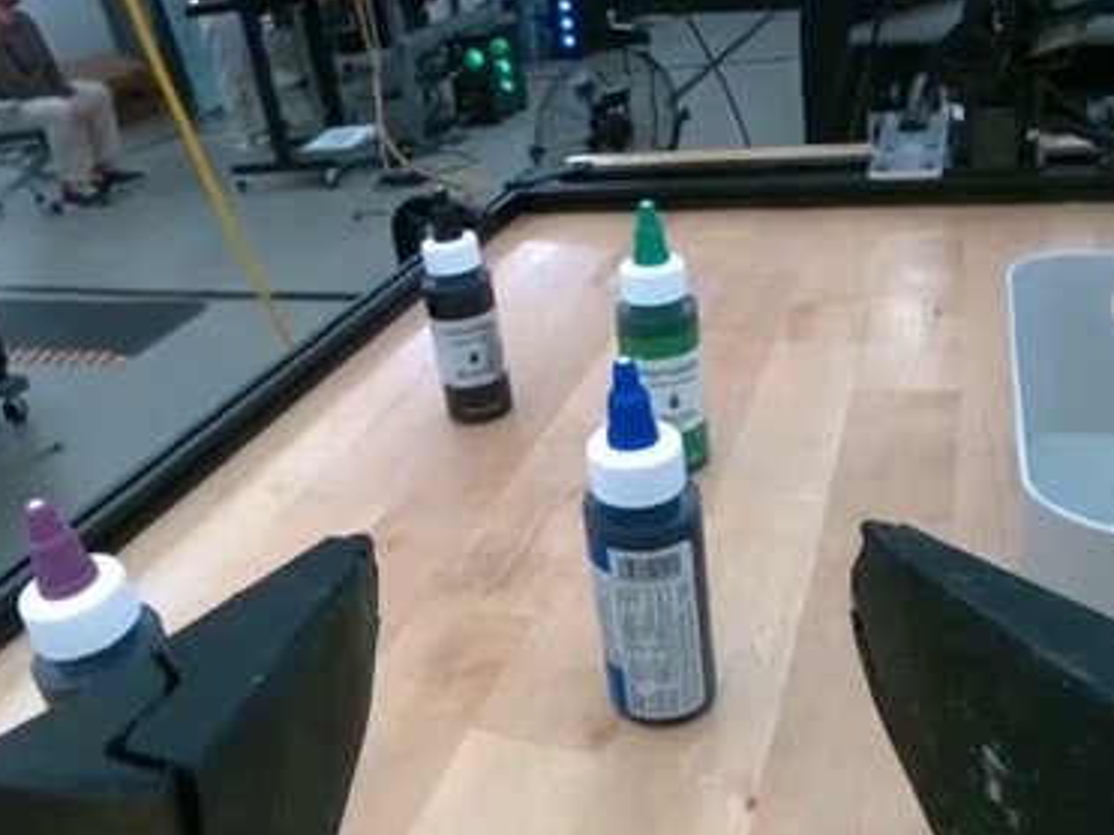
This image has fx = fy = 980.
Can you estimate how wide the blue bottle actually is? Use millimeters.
35 mm
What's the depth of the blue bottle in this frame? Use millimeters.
276 mm
